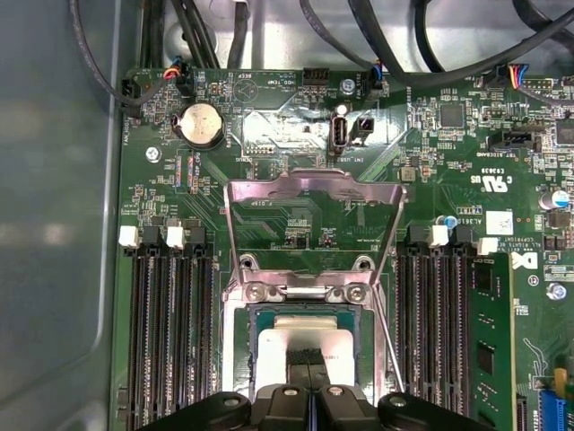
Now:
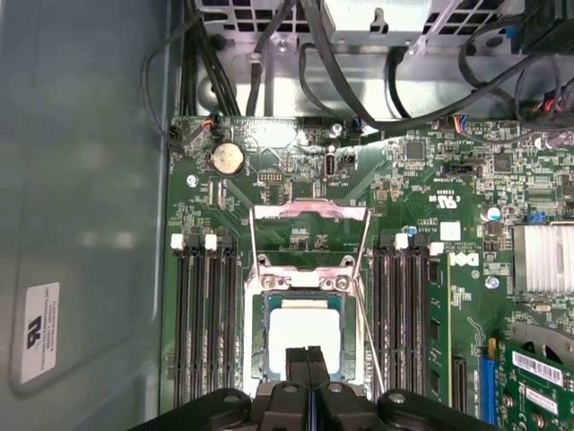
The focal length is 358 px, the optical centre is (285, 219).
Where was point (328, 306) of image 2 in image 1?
[338, 324]
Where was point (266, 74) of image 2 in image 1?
[255, 19]
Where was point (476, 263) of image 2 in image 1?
[534, 265]
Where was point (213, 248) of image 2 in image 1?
[179, 245]
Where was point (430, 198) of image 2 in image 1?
[473, 179]
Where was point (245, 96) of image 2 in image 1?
[226, 47]
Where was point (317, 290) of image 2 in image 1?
[323, 302]
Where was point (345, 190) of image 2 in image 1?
[360, 168]
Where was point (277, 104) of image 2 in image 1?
[269, 56]
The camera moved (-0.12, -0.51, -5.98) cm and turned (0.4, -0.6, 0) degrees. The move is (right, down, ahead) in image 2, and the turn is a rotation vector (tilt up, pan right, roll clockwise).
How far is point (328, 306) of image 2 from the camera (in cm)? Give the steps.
In image 1: (338, 324)
Lens distortion: small
With the camera's turn undone = (338, 324) rotated by (-0.4, 0.6, 0) degrees = (342, 327)
Shift in y = 327 - 306 = 21 px
Pixels from centre = 327 - 219 = 108 px
Depth = (focal length * move down - pixels from centre * move ahead) / shift = (358 * (-0.51) - 108 * (-5.98)) / 21 = (-182.58 - (-645.84)) / 21 = 463.26 / 21 = 22.1 cm
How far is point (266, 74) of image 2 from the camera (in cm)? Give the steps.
In image 1: (255, 19)
Lens distortion: small
With the camera's turn undone = (255, 19) rotated by (-0.4, 0.6, 0) degrees = (259, 22)
Shift in y = 22 - 74 = -52 px
Pixels from centre = 22 - 219 = -197 px
Depth = (focal length * move down - pixels from centre * move ahead) / shift = (358 * (-0.51) - (-197) * (-5.98)) / (-52) = (-182.58 - 1178.06) / (-52) = -1360.64 / (-52) = 26.2 cm
